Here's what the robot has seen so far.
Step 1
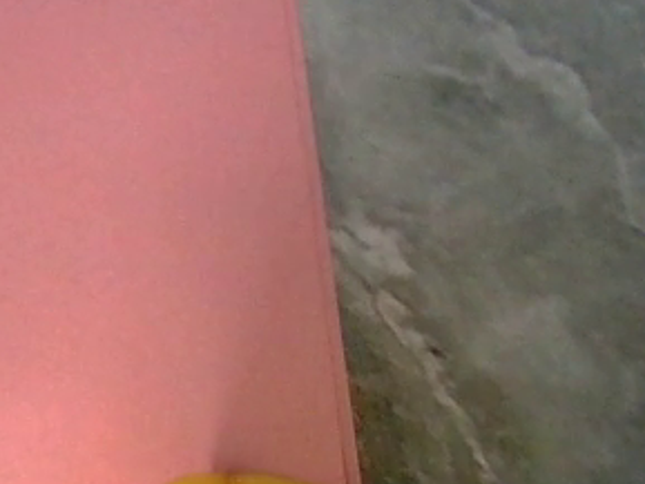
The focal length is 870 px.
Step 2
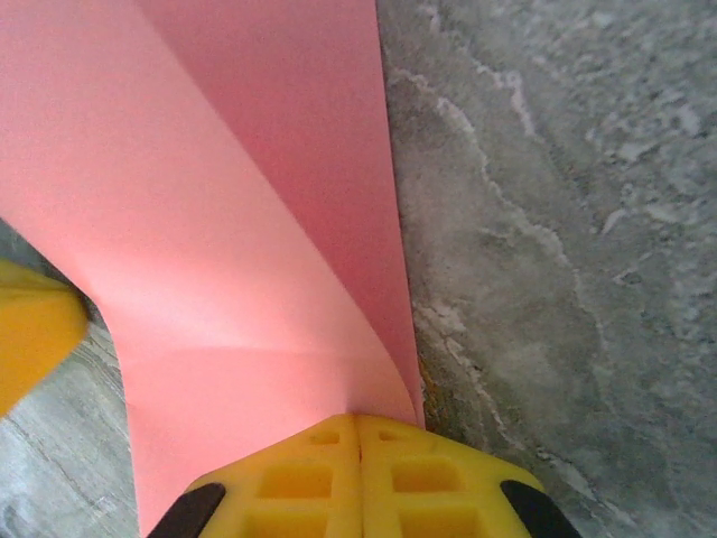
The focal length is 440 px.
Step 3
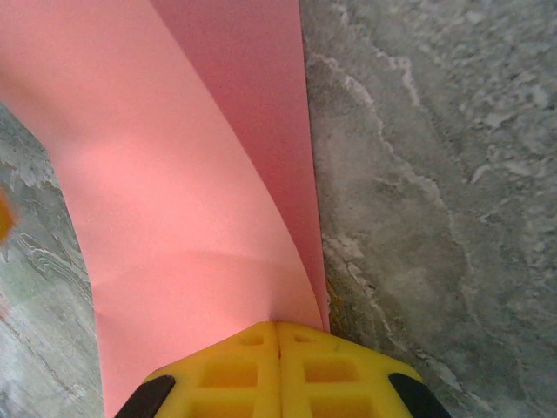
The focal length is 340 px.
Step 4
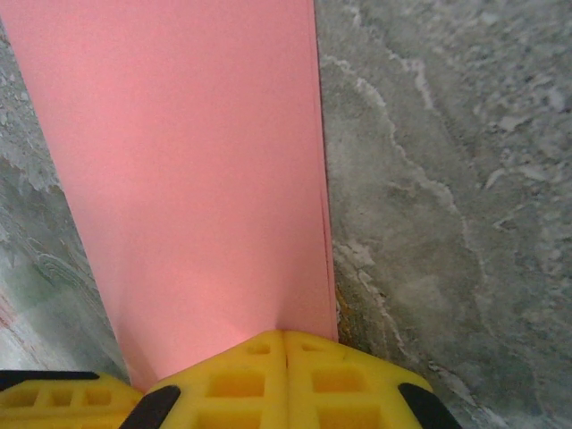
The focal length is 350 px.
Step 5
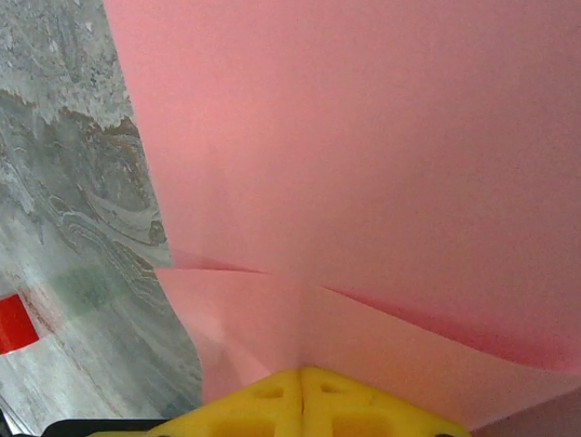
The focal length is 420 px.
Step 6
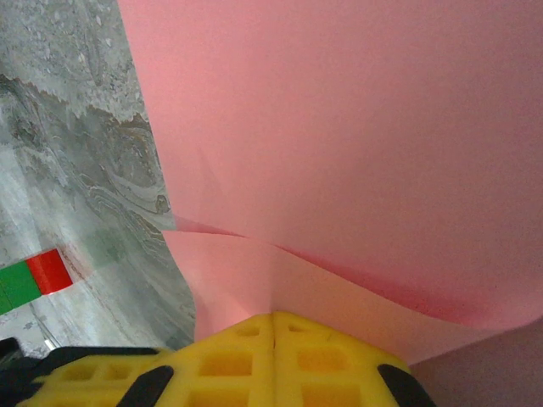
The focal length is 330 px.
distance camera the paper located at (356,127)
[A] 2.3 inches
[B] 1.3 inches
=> [A] 2.3 inches
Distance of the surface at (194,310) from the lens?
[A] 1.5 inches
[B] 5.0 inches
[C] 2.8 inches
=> [B] 5.0 inches
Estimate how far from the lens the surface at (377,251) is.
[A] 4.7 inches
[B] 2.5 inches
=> [B] 2.5 inches
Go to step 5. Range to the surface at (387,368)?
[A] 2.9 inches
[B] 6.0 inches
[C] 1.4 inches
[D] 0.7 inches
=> [A] 2.9 inches
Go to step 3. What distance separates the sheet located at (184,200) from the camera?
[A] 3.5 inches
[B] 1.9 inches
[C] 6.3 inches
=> [A] 3.5 inches
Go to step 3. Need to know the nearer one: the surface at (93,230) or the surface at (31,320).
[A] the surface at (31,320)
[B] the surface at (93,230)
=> [B] the surface at (93,230)
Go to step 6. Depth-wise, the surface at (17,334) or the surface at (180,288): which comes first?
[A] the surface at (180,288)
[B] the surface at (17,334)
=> [A] the surface at (180,288)
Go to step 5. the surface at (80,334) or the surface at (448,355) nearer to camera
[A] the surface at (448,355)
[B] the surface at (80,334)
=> [A] the surface at (448,355)
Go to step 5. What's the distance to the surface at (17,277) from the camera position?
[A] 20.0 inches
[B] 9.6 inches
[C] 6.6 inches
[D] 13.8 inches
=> [B] 9.6 inches
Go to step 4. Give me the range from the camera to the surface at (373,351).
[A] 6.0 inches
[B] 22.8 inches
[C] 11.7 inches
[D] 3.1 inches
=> [D] 3.1 inches
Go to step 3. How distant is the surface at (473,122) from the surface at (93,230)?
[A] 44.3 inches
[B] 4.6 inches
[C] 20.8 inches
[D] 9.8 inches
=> [B] 4.6 inches
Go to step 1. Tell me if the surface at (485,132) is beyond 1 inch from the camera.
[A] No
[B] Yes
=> [B] Yes
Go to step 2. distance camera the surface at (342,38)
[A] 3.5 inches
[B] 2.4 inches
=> [B] 2.4 inches
